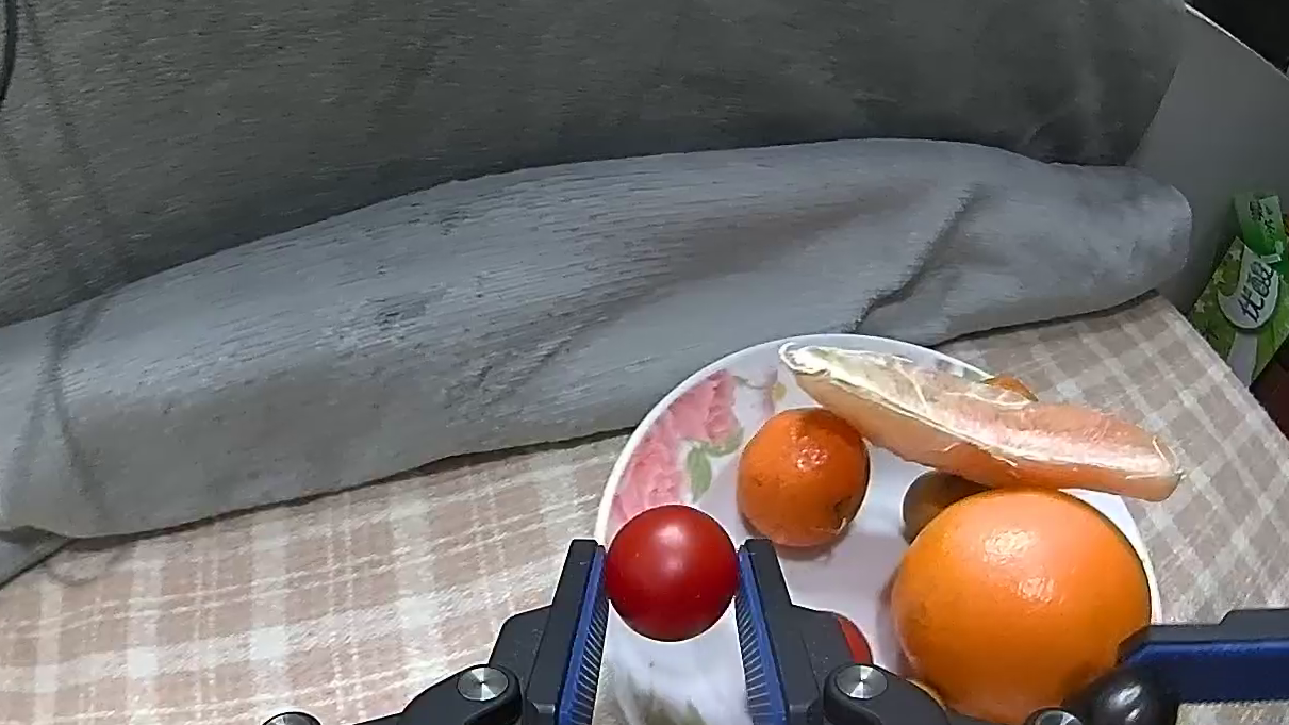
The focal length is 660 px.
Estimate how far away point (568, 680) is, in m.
0.081
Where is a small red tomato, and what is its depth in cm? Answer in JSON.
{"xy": [670, 570], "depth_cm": 11.2}
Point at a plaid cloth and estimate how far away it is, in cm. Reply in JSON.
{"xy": [179, 638], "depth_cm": 15.0}
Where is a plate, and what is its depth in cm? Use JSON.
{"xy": [681, 695], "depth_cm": 14.4}
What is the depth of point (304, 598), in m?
0.171
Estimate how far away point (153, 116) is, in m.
0.133
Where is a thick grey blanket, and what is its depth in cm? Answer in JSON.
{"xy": [291, 17], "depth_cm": 13.7}
